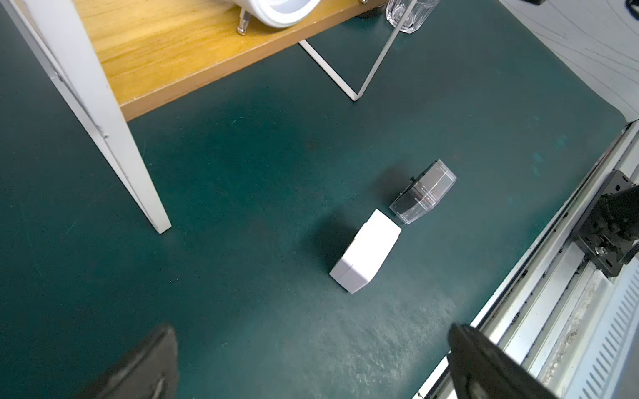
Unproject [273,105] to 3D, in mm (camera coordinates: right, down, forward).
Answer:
(-58, -109, 341)

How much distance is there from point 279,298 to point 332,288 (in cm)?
5.3

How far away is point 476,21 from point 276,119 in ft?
1.605

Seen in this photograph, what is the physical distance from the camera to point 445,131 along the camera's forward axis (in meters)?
0.412

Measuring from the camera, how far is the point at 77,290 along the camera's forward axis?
227mm

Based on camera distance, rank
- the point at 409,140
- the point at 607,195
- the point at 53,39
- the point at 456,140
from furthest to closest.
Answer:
the point at 607,195
the point at 456,140
the point at 409,140
the point at 53,39

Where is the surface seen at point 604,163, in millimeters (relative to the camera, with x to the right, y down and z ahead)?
(502, -60, 495)

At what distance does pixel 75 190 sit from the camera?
0.820ft

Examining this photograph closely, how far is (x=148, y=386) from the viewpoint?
83 millimetres

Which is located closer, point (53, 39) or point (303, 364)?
point (53, 39)

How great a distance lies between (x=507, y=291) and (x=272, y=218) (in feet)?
0.963

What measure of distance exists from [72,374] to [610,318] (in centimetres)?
57.9

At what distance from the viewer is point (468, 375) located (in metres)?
0.089

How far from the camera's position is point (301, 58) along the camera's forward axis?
381 mm

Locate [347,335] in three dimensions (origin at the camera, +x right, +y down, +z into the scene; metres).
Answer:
(0.026, 0.121, 0.275)

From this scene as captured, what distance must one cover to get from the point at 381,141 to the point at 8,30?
42.6 cm

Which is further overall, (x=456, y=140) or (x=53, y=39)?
(x=456, y=140)

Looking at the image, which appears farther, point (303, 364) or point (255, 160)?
point (255, 160)

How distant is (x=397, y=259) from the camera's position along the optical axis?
31.9 cm

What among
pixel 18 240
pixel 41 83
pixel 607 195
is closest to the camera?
pixel 18 240

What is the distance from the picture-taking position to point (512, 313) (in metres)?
0.333

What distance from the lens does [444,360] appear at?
0.295 metres

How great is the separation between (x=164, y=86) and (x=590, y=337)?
0.503 m
